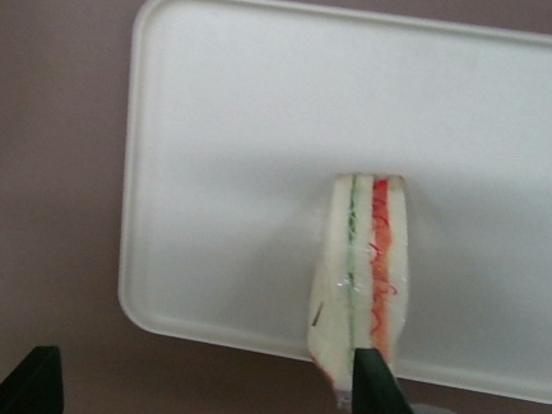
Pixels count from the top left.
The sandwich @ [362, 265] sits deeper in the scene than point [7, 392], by 200 mm.
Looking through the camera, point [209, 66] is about 344 mm away.
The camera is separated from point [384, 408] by 116 mm.
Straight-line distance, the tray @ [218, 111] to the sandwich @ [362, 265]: 148 mm.
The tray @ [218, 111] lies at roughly 354 mm from the camera.
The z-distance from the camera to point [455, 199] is 360 mm.
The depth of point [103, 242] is 393 mm.
